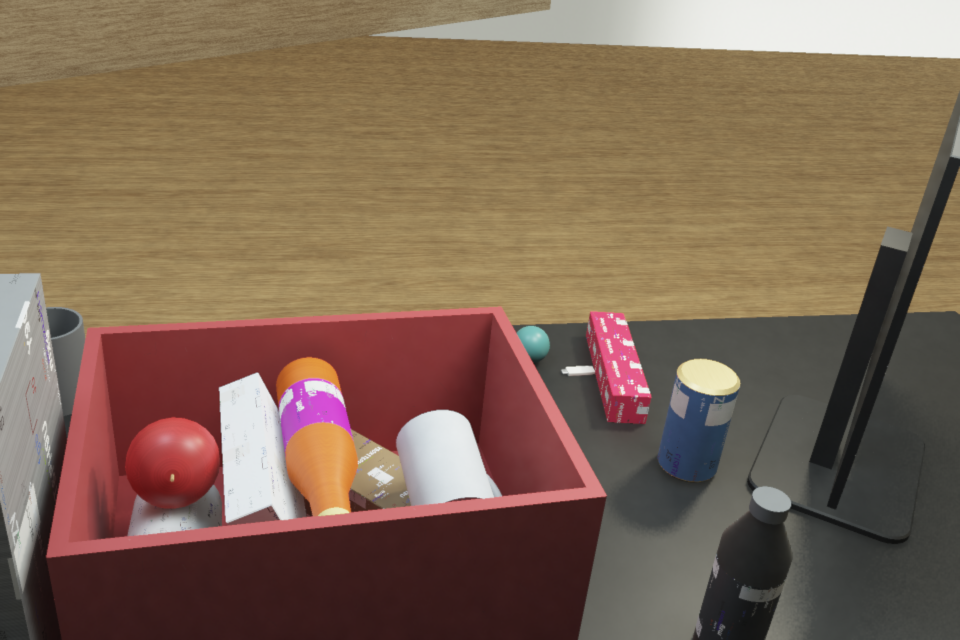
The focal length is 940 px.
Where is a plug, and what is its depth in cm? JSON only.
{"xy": [578, 371], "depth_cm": 119.1}
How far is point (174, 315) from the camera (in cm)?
239.3
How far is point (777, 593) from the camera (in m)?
0.77
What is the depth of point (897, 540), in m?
0.96
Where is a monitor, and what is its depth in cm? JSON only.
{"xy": [883, 445], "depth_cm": 110.0}
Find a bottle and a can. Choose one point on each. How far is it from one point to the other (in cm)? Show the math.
Bottle: pixel (316, 435), depth ≈ 79.3 cm
Can: pixel (698, 420), depth ≈ 98.1 cm
Gap across the image ≈ 36.5 cm
Depth gap = 98.1 - 79.3 = 18.8 cm
Straight-line distance = sqrt(gap across the image^2 + depth gap^2) = sqrt(36.5^2 + 18.8^2) = 41.1 cm
